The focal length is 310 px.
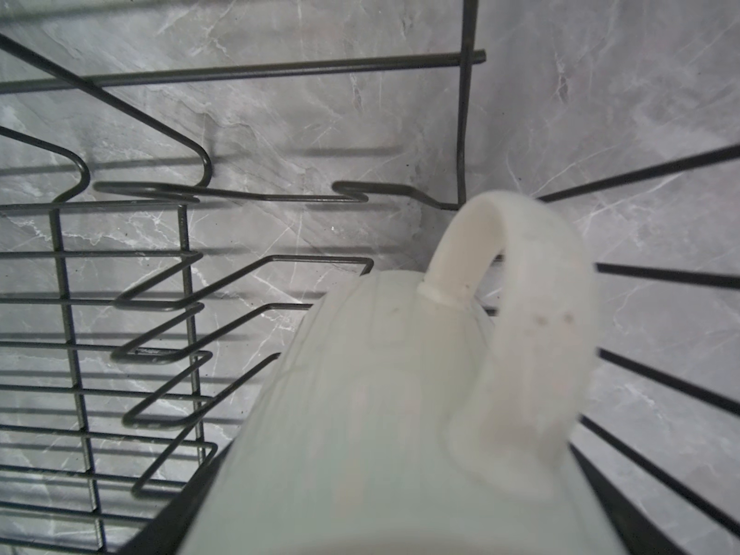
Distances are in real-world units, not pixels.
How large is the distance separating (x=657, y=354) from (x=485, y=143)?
0.141m

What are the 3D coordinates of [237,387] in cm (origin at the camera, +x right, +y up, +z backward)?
(-8.1, -6.3, -20.3)

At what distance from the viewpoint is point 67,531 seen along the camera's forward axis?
0.802ft

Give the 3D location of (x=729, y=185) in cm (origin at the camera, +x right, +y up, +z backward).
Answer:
(17.9, 4.3, -13.8)

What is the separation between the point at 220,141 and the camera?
0.182 meters

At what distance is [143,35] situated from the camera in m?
0.183

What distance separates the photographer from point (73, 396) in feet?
0.742

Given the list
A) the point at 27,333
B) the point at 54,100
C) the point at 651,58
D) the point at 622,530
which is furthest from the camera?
the point at 27,333

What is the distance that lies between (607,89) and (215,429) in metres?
0.288

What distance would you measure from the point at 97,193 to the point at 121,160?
0.083 feet

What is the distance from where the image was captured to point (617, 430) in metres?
0.165

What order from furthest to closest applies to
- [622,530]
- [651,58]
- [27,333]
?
[27,333], [651,58], [622,530]

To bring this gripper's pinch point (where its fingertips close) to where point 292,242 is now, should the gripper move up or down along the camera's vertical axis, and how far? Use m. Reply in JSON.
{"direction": "up", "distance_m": 0.067}

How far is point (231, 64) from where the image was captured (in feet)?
0.576

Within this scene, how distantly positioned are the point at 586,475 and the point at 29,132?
1.029 feet

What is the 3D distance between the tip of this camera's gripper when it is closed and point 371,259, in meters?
0.099

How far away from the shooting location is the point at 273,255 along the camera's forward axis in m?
0.187

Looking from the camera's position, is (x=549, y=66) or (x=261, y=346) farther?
(x=261, y=346)

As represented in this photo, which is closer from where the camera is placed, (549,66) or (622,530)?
(622,530)

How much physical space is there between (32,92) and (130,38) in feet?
0.230

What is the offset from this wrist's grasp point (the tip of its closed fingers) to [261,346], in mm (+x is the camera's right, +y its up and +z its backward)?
(-72, 9, -101)

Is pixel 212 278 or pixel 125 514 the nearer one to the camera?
pixel 212 278

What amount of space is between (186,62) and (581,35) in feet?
0.689

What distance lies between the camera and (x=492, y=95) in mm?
153

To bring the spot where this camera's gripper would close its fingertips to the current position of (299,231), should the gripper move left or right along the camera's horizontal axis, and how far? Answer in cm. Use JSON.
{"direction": "left", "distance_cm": 4.7}

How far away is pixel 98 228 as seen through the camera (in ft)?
0.671

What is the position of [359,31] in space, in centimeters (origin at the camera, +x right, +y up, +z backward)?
(-0.5, 12.1, -16.0)
